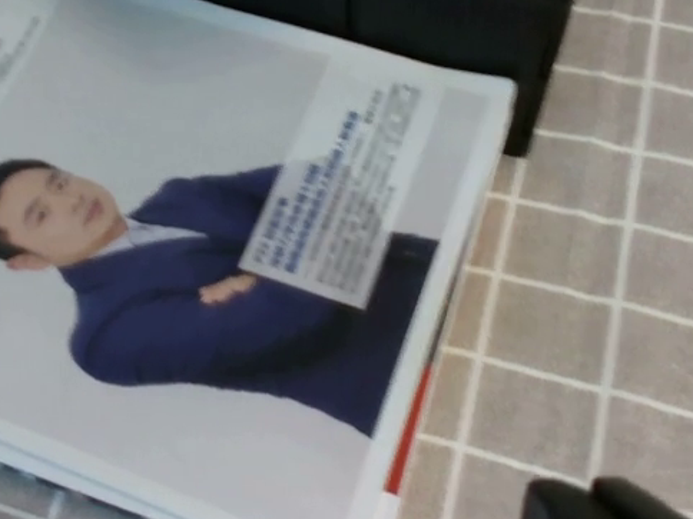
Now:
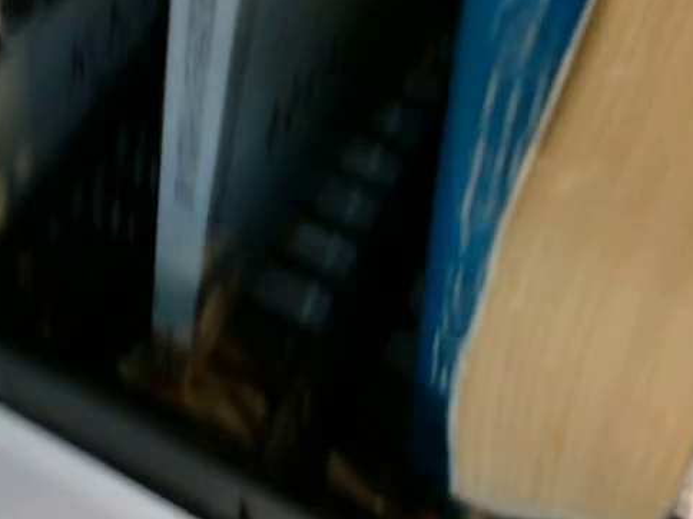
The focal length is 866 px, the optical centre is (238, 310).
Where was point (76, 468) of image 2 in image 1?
[247, 29]
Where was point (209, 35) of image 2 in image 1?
out of view
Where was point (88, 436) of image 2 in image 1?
out of view
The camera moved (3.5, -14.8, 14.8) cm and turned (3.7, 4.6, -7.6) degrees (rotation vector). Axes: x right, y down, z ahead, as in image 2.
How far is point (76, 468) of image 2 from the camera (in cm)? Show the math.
In image 1: (247, 29)
Lens distortion: small
With the camera's turn undone = (247, 29) rotated by (-3.7, -4.6, 7.6) degrees = (211, 88)
Disparity in y = 88 − 468 = -380 px
Pixels from centre = 88 − 310 = -222 px
Depth = (focal length × move down − pixels from centre × move ahead) / disparity = (866 × (-14.8) − (-222) × 14.8) / (-380) = (-12816.8 − (-3285.6)) / (-380) = -9531.2 / (-380) = 25.1 cm
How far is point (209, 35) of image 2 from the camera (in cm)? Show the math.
In image 1: out of view, so can't triangulate
Depth ≈ 15.0 cm
